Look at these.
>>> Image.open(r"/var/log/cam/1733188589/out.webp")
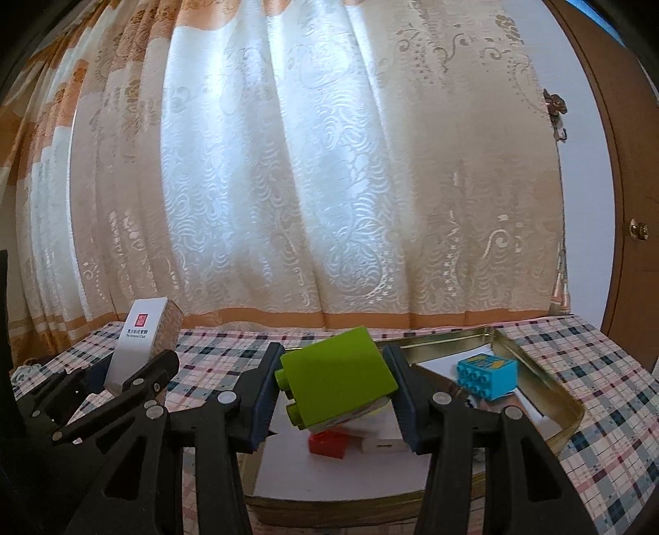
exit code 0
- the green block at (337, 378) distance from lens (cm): 8.9
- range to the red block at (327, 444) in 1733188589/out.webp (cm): 18.1
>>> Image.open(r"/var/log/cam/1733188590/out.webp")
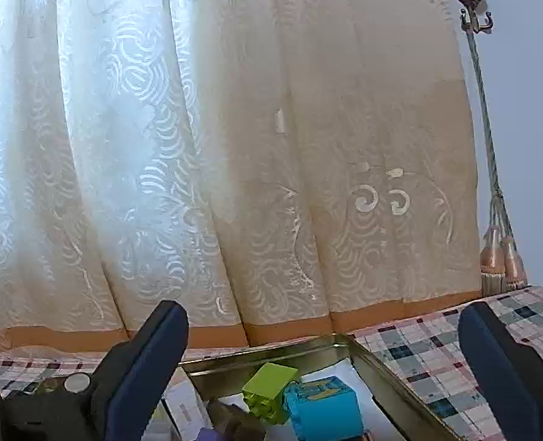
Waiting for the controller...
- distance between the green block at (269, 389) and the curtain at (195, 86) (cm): 31.2
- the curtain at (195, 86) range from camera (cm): 39.1
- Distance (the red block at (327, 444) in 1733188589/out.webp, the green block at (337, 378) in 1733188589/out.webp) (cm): 13.5
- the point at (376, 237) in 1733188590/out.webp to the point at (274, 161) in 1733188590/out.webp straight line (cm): 14.0
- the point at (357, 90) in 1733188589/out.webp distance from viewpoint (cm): 29.7
